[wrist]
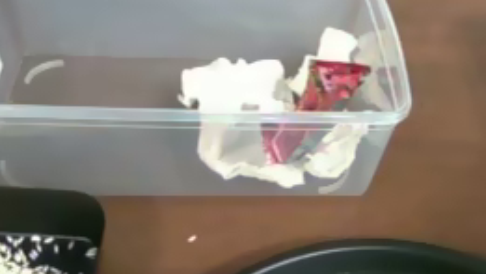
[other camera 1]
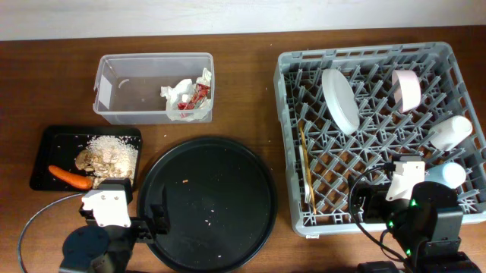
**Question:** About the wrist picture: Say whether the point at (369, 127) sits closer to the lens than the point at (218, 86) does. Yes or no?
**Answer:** Yes.

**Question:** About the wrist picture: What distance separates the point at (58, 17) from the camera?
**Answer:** Approx. 52.4 cm.

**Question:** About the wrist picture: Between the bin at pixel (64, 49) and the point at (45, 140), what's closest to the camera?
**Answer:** The point at (45, 140).

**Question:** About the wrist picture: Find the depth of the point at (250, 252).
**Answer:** Approx. 43.0 cm.

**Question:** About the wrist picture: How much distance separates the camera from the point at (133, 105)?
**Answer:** Approx. 52.2 cm.

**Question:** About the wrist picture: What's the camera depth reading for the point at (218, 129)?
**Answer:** Approx. 39.8 cm.

